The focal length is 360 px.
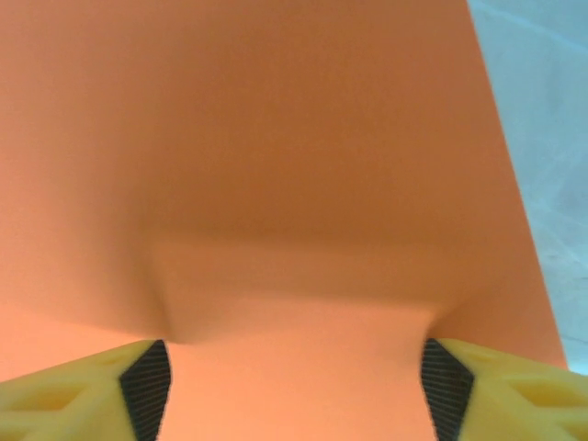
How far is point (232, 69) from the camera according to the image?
6.8 cm

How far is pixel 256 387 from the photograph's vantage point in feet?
0.349

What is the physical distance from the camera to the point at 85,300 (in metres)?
0.097

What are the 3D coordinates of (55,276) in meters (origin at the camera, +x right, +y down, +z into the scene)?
(-0.061, 0.014, 0.094)

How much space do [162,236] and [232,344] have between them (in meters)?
0.037

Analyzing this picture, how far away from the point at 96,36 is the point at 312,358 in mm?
90

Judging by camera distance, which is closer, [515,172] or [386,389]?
[515,172]

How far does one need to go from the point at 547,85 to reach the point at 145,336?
0.110 meters

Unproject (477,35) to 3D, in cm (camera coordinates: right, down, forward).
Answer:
(3.3, -3.2, 6.2)

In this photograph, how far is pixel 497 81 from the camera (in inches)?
2.55

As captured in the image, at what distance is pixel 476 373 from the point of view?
70 mm

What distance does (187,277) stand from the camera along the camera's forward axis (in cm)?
9.0

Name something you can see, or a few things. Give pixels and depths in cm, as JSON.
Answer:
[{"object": "sheet", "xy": [275, 120], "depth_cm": 7.1}]

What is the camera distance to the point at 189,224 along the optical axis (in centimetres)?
8.3

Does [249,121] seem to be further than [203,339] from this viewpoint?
No

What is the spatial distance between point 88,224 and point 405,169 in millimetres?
74

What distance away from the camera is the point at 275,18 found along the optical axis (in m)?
0.063
